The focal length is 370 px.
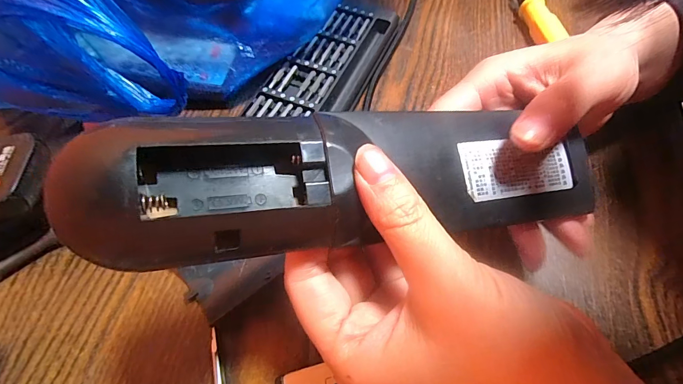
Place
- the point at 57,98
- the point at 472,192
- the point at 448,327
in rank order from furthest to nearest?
the point at 57,98, the point at 472,192, the point at 448,327

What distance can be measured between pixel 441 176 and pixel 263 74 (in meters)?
0.174

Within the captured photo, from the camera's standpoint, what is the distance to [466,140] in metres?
0.144

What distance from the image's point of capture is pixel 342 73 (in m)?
0.269

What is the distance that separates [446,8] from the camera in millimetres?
324

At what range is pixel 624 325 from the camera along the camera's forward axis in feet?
0.593

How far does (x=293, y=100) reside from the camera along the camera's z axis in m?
0.252

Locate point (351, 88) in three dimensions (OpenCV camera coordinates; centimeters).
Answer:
(0.8, -7.4, 26.7)

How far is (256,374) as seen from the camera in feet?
0.581

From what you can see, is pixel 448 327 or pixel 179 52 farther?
pixel 179 52

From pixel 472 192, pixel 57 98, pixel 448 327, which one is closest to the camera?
pixel 448 327

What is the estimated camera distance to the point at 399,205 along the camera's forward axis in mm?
112

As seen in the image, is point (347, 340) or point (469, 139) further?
point (469, 139)

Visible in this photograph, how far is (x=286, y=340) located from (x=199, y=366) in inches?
1.66

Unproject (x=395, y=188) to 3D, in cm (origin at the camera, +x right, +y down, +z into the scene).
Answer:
(1.7, -0.1, 11.5)

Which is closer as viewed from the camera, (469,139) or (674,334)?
(469,139)

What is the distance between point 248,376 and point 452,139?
0.474ft

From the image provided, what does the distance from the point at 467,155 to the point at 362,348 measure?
82 mm

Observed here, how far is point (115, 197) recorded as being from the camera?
0.113 meters

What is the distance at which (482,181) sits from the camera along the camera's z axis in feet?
0.462

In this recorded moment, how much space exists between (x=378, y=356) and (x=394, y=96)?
0.202 meters

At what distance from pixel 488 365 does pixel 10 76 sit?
0.283m

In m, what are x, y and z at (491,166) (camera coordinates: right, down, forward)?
(0.060, -0.010, 0.143)
